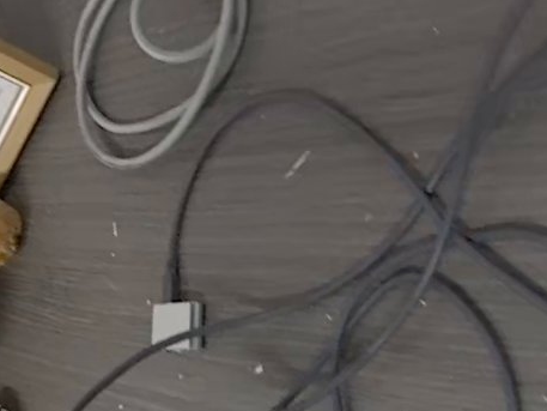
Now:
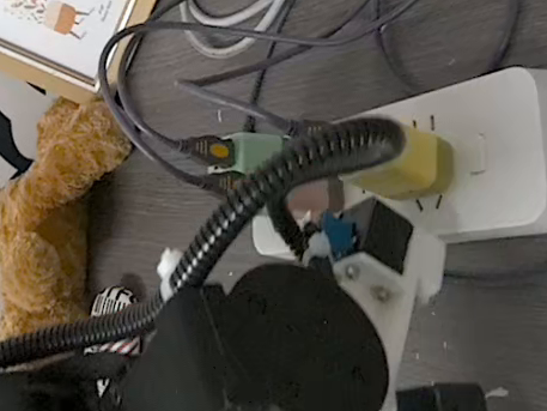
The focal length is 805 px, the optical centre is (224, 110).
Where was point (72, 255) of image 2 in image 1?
out of view
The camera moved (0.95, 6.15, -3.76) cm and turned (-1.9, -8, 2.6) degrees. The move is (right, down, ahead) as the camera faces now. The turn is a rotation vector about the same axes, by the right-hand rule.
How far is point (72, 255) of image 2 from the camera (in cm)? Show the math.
In image 1: out of view, so can't triangulate
Estimated depth ~ 77.5 cm
